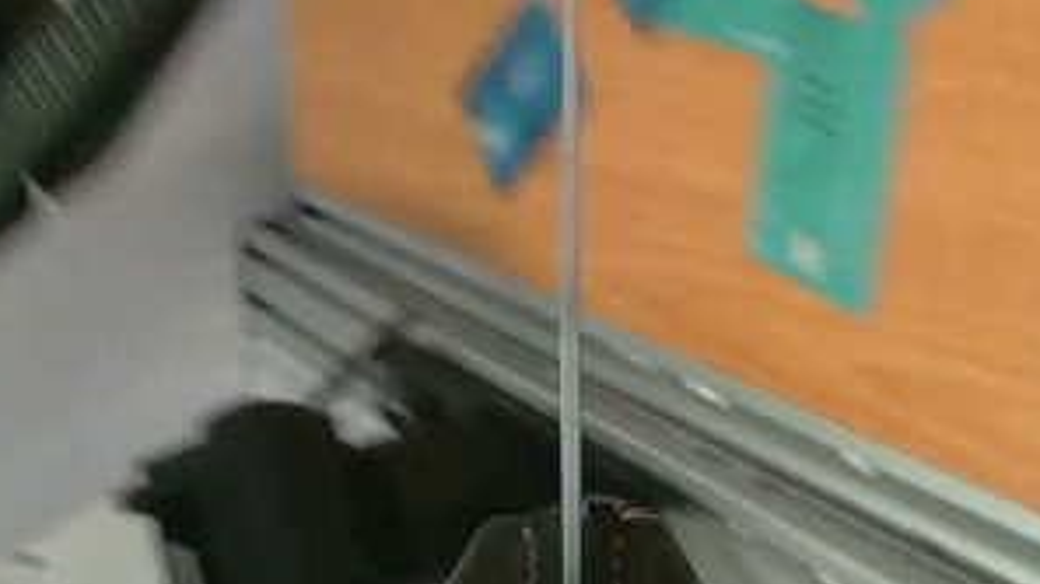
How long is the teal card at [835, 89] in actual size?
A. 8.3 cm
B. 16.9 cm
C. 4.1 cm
A
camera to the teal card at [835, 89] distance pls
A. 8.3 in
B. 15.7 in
B
